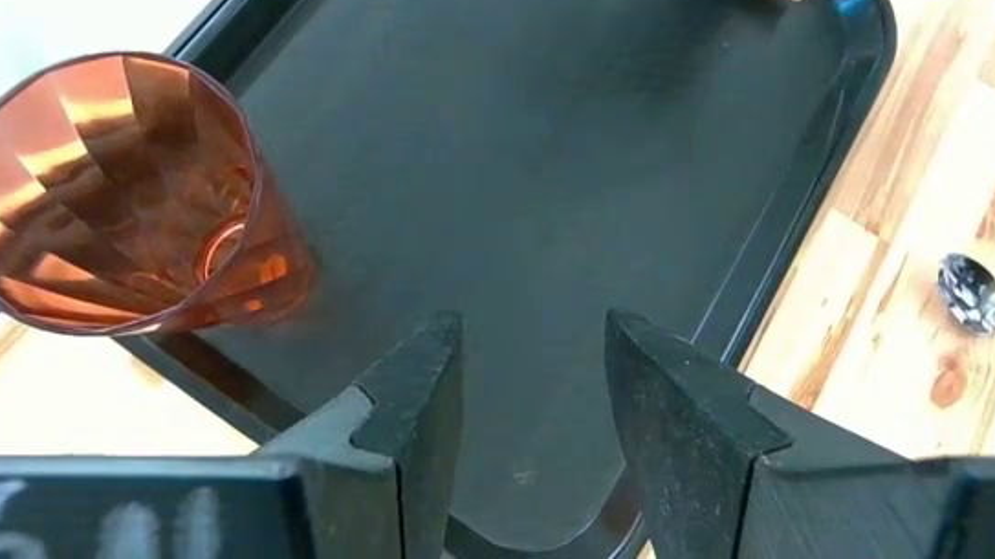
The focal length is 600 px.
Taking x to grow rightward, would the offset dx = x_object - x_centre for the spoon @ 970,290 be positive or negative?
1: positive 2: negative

1

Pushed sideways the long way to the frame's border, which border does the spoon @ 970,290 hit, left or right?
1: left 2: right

1

